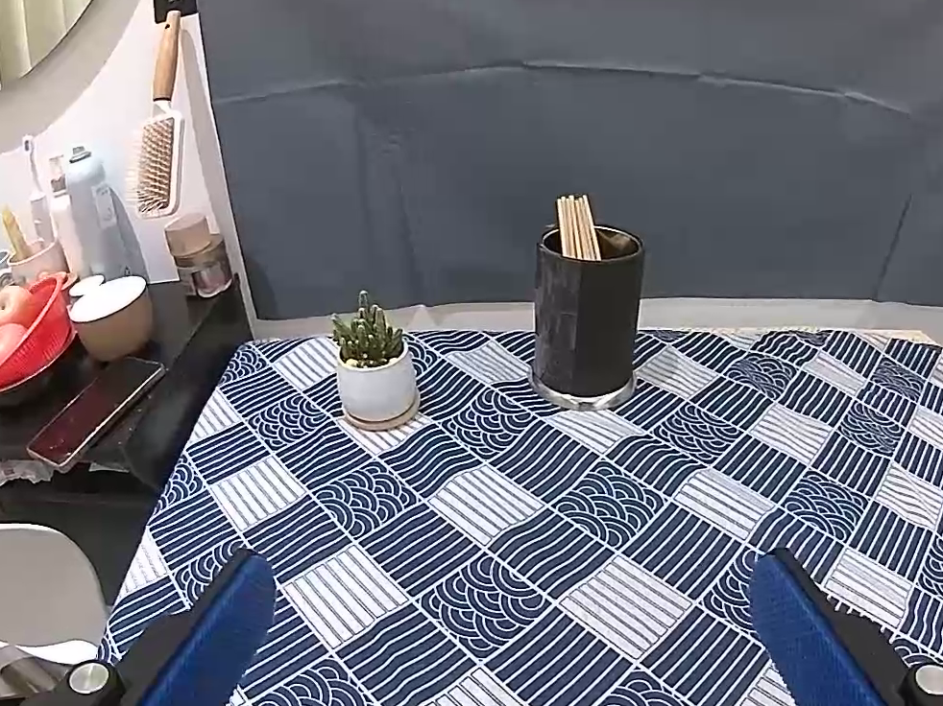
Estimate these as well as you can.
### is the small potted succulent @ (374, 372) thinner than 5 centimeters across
no

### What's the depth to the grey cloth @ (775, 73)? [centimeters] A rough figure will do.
It's about 60 centimeters away.

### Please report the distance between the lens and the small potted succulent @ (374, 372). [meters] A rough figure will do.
0.54 meters or so.

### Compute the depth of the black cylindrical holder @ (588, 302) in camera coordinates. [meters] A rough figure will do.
0.55 meters or so.

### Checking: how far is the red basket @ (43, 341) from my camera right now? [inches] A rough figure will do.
Maybe 19 inches.

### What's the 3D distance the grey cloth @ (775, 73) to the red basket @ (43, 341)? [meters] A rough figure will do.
0.91 meters

